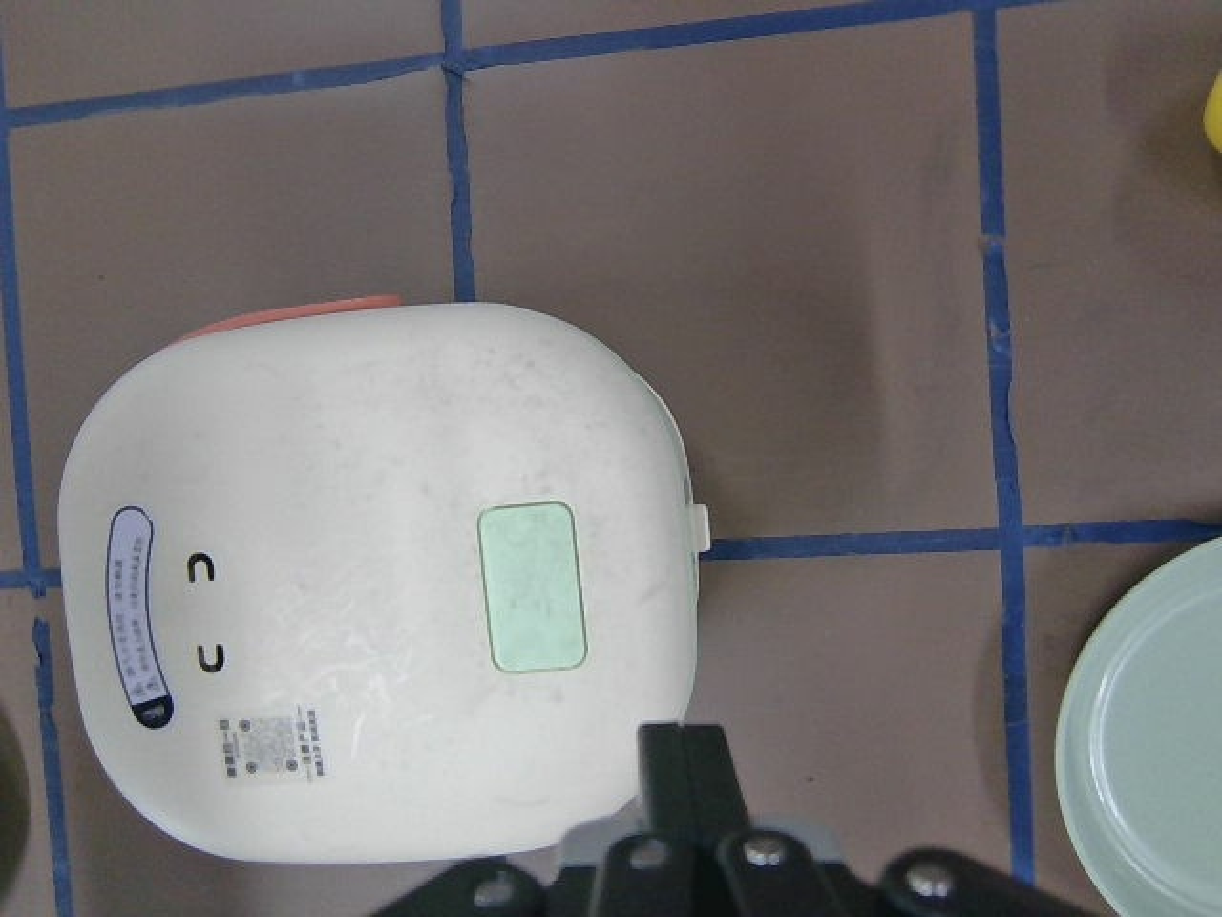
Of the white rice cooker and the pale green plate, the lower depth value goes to the white rice cooker.
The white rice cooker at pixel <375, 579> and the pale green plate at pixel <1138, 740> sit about 0.341 m from each other.
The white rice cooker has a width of 0.186 m.
